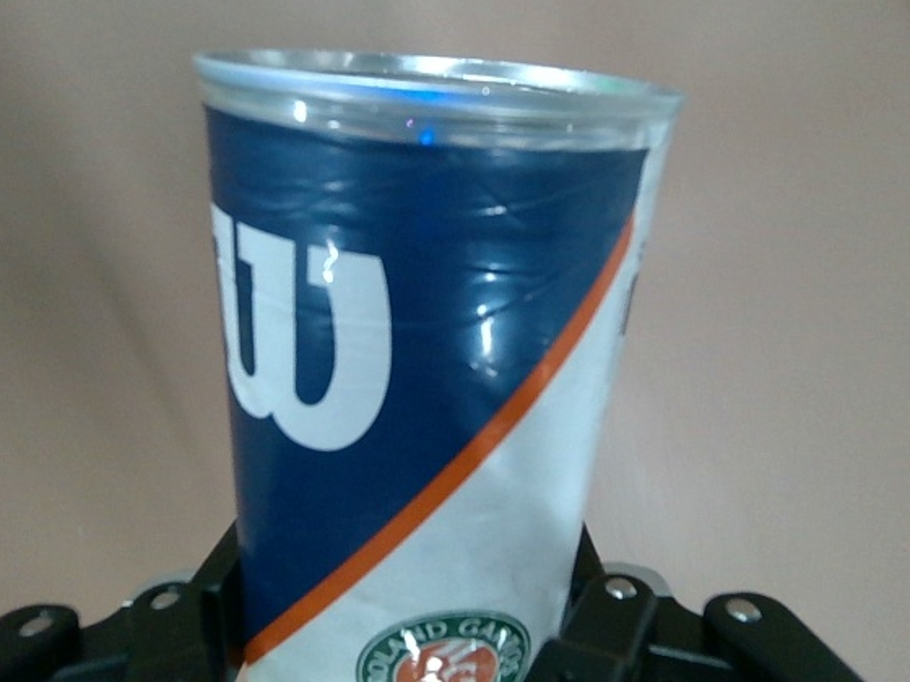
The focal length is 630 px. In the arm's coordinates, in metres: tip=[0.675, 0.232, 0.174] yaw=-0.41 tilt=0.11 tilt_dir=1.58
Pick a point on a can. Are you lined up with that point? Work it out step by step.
Can: at (433, 220)
Where the gripper would land: (410, 523)
Offset right in the image ~ 0.011 m
Offset up in the image ~ 0.071 m
Image right, in the arm's axes = (cos(yaw), sin(yaw)) = (cos(-0.41), sin(-0.41)) = (0.917, -0.399)
Image up, in the arm's axes = (-sin(yaw), cos(yaw)) = (0.399, 0.917)
Move = offset right * image right + offset up * image up = 0.011 * (0.917, -0.399) + 0.071 * (0.399, 0.917) = (0.038, 0.061) m
Target = tip + move = (0.675, 0.232) + (0.038, 0.061) = (0.713, 0.293) m
Distance to move = sqrt(0.038**2 + 0.061**2) = 0.072 m
Lined up (within 0.02 m)? 0.072 >= 0.02, so no
